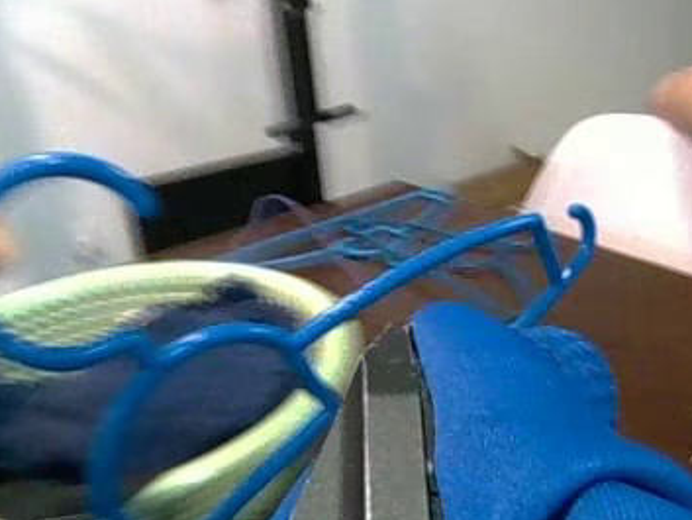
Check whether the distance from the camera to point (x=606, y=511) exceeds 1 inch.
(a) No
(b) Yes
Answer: b
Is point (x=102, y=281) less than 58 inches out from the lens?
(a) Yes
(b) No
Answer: a
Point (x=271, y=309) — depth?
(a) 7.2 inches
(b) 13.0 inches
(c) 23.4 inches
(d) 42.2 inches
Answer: c
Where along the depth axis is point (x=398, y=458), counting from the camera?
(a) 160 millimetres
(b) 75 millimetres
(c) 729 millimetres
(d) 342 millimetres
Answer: b
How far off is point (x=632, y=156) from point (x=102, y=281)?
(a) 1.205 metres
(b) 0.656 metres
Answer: b
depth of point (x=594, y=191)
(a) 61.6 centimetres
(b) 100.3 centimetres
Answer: b
